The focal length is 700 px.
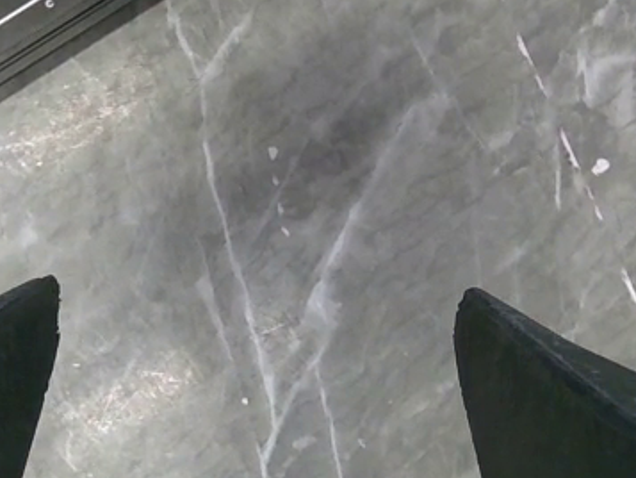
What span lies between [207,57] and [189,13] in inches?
0.64

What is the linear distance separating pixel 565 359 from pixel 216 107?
0.567ft

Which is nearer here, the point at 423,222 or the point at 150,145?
the point at 150,145

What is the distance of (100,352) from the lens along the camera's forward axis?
25.6 centimetres

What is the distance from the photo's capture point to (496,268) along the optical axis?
0.276 m

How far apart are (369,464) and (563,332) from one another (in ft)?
0.309

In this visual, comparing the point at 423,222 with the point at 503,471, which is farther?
the point at 423,222

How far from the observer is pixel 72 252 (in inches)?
9.74

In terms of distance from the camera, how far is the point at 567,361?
0.102 metres

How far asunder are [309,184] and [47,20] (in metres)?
0.105

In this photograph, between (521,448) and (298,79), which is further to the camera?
(298,79)

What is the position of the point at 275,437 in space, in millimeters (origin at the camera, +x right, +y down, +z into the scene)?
(-17, 77, 274)

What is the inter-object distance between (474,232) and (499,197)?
0.054ft

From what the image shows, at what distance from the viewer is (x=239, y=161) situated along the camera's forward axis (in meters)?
0.251

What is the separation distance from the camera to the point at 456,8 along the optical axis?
0.833 ft

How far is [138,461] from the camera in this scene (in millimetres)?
266

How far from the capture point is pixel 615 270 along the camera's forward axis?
284mm

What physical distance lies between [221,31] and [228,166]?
48 mm

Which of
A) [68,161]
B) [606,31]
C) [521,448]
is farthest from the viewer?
[606,31]

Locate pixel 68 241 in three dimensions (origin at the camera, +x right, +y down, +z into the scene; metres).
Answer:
(-0.090, 0.001, 0.246)

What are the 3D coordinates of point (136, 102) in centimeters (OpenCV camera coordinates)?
(-6.4, -4.8, 24.1)

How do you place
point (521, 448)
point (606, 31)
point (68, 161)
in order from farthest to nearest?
point (606, 31) → point (68, 161) → point (521, 448)

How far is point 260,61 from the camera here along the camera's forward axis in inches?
9.68
